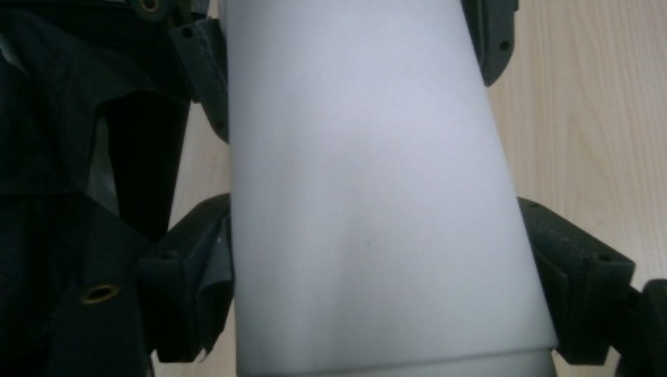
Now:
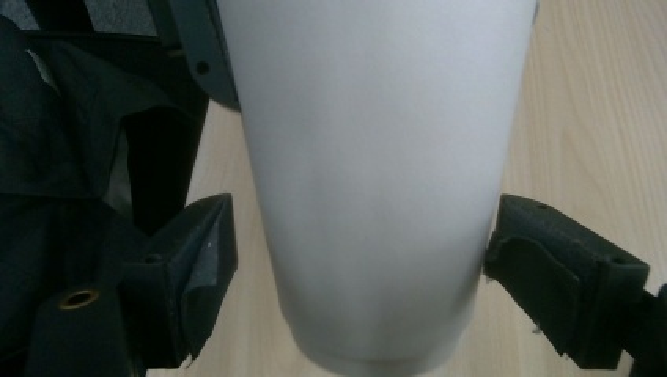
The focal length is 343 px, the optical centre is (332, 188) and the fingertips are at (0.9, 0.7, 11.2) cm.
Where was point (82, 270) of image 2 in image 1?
[67, 268]
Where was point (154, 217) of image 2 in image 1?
[142, 209]
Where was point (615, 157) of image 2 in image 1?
[622, 140]
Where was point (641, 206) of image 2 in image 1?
[644, 191]
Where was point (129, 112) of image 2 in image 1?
[106, 97]
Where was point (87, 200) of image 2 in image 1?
[67, 194]
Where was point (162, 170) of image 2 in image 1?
[146, 157]
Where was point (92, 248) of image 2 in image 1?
[76, 244]
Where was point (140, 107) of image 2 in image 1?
[118, 91]
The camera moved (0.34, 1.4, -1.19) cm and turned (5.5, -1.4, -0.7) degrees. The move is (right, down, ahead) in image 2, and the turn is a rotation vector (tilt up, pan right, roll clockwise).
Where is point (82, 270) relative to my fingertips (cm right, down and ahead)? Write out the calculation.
Match in image 1: (67, 268)
Lens distortion: small
Without the rotation = (67, 268) rotated by (-5.5, 1.4, 0.7) degrees = (72, 299)
Shift in y = 299 - 270 = 29 px
Pixels from centre = 299 - 188 = 111 px
Depth = (focal length * move down - pixels from centre * move ahead) / shift = (343 * 1.4 - 111 * (-1.19)) / 29 = (480.2 - (-132.09)) / 29 = 612.29 / 29 = 21.1 cm
Right of the camera ~ -15.6 cm
Down from the camera ~ 5.1 cm
From the fingertips = (right, down, depth) - fingertips = (-15.6, 5.1, 21.1) - (0.9, 0.7, 11.2) = (-16.5, 4.4, 9.9) cm
Would closing now pinch that exact spot? no
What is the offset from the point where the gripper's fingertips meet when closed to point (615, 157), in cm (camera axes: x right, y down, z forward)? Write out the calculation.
Match in image 1: (622, 140)
Lens distortion: small
Without the rotation = (622, 140) rotated by (-5.5, 1.4, 0.7) degrees = (635, 176)
Shift in x = 635 - 615 = 20 px
Pixels from centre = 635 - 332 = 303 px
Depth = (focal length * move right - pixels from centre * move ahead) / shift = (343 * 0.34 - 303 * (-1.19)) / 20 = (116.62 - (-360.57)) / 20 = 477.19 / 20 = 23.9 cm
Right of the camera ~ 19.9 cm
Down from the camera ~ -2.2 cm
From the fingertips = (right, down, depth) - fingertips = (19.9, -2.2, 23.9) - (0.9, 0.7, 11.2) = (19.0, -2.9, 12.7) cm
Would closing now pinch that exact spot? no
